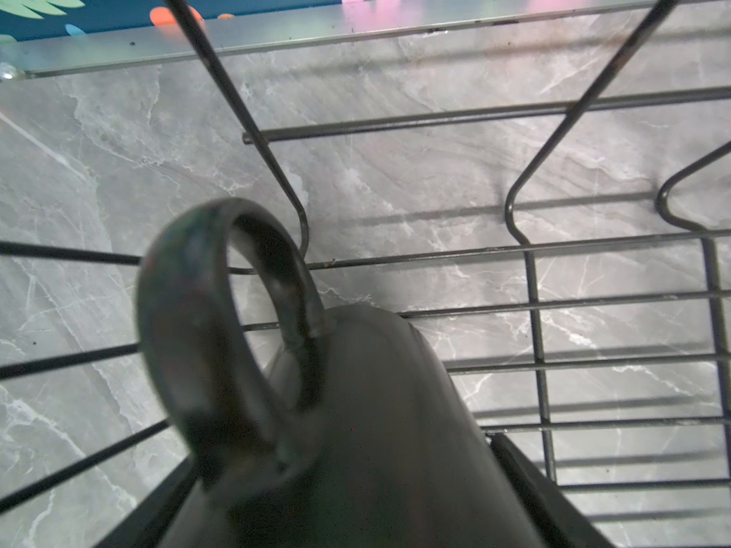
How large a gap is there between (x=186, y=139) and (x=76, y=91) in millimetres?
75

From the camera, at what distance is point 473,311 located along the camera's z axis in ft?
0.535

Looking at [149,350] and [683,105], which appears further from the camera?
[683,105]

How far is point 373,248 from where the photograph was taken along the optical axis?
16.7 cm

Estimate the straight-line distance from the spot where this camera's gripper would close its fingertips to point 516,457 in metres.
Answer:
0.045

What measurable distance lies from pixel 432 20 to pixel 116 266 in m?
0.227

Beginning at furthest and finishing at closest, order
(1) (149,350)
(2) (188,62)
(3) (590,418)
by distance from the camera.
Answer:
(2) (188,62) → (3) (590,418) → (1) (149,350)

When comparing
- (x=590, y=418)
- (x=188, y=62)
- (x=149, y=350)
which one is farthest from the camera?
(x=188, y=62)

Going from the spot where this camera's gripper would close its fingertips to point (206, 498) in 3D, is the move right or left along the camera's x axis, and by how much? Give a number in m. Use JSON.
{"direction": "left", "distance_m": 0.025}

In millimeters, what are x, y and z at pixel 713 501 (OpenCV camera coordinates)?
(172, 105, 153)

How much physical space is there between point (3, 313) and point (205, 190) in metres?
0.135

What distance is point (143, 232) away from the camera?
17.3 centimetres

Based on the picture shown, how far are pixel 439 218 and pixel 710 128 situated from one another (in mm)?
150

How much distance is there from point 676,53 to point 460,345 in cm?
19.0

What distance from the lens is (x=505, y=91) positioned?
173 millimetres

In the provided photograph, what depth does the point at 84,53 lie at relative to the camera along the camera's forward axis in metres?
0.191

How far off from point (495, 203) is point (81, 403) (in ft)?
0.825

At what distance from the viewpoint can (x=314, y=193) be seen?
0.171m

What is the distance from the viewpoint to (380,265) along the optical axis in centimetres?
16.6

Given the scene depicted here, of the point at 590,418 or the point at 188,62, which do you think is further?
the point at 188,62

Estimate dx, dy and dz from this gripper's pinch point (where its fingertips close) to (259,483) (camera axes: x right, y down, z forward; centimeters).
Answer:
(-1.5, -1.8, -4.1)

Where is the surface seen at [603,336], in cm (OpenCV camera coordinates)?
(12.3, 3.0, 16.0)

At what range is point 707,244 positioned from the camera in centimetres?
16.2

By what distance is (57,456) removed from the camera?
0.543 ft

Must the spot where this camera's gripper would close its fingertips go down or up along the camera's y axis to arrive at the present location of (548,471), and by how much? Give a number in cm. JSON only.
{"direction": "down", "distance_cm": 3.8}

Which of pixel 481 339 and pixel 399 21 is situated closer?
pixel 481 339

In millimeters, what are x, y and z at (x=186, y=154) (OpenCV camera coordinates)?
(-104, -65, 176)
